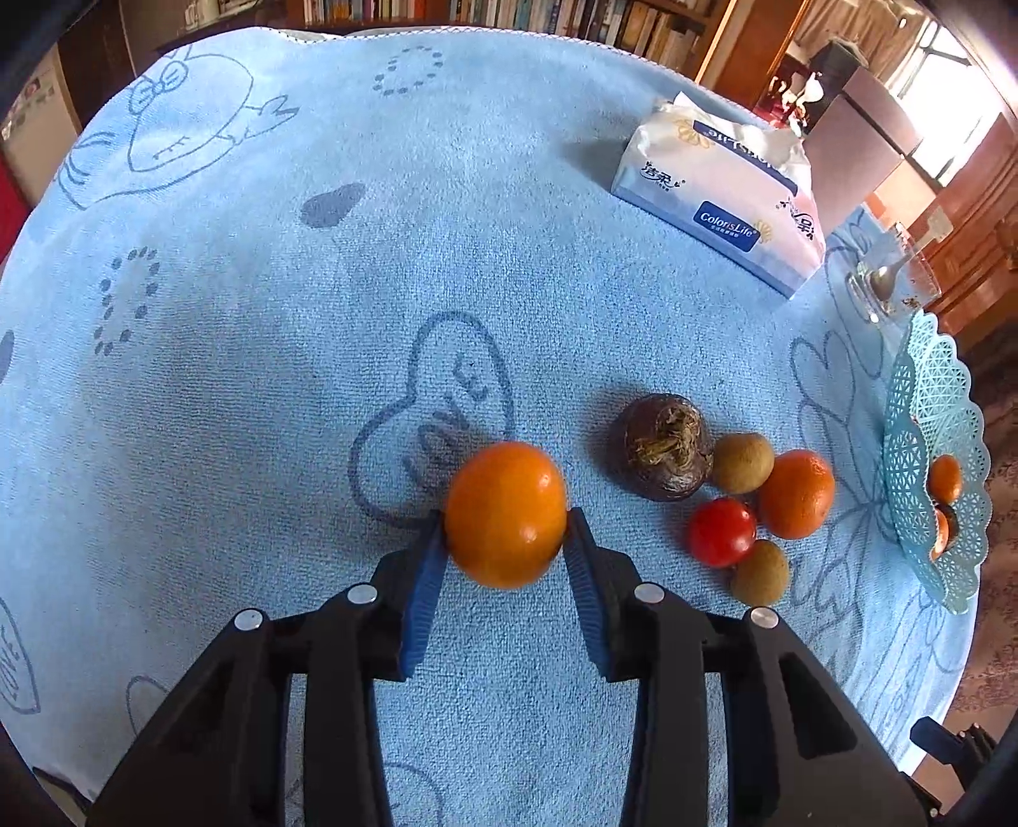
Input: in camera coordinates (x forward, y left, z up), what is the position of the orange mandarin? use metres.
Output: (0.103, 0.000, -0.025)
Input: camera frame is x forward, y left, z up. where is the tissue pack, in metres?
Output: (0.154, -0.110, 0.113)
